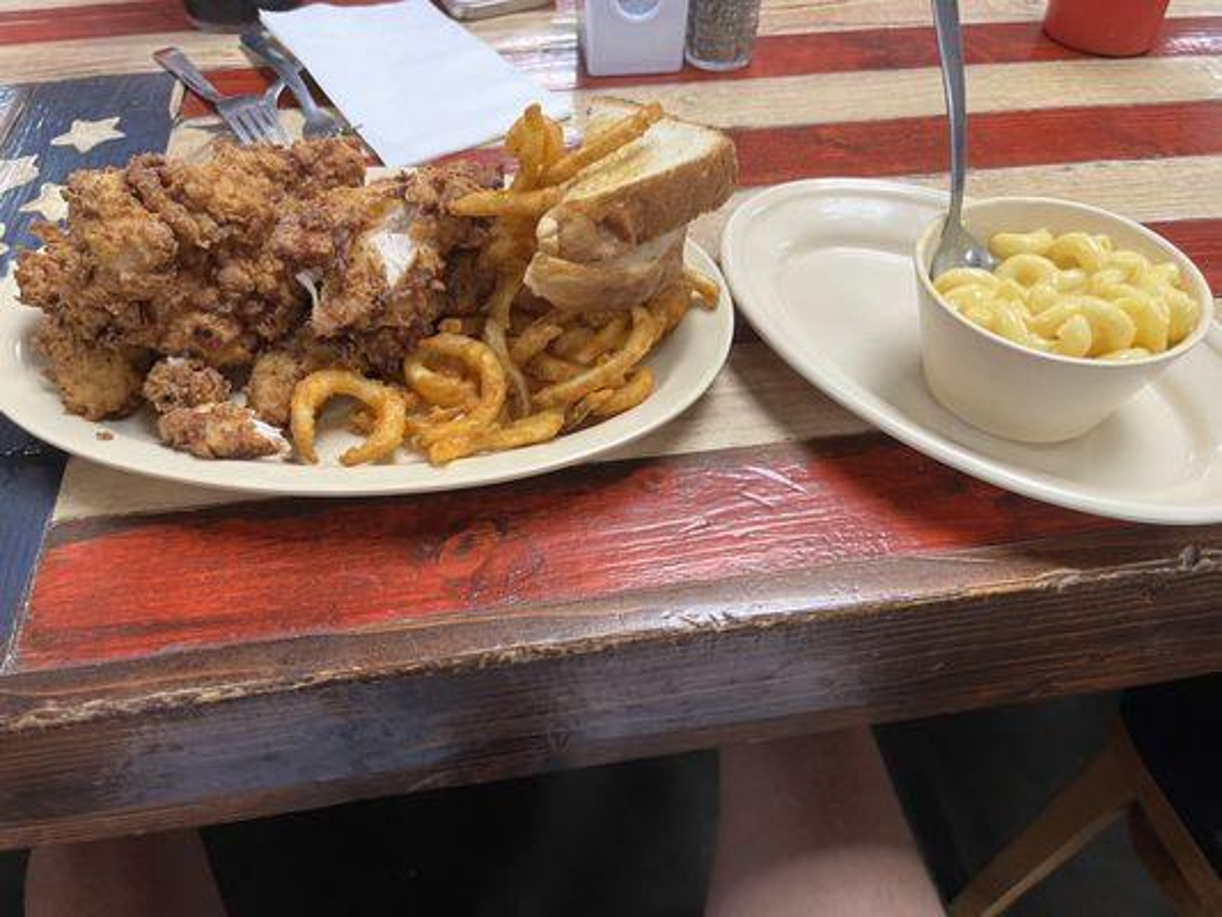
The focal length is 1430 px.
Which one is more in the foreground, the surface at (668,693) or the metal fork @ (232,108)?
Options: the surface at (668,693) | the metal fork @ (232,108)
the surface at (668,693)
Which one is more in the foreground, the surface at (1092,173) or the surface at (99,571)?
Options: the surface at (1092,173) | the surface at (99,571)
the surface at (99,571)
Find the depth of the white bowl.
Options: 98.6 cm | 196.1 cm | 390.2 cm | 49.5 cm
49.5 cm
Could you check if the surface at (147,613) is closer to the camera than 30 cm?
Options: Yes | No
No
